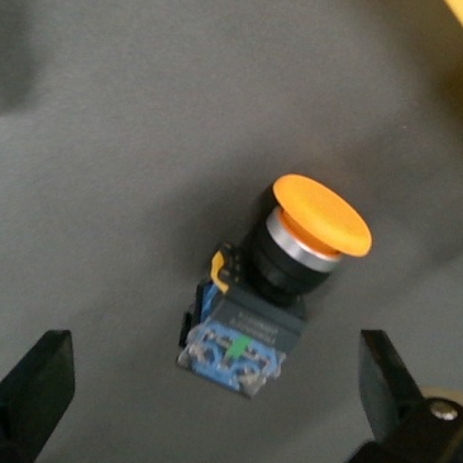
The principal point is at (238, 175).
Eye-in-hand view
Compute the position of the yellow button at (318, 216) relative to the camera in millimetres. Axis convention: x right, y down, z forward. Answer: (26, 14, 163)
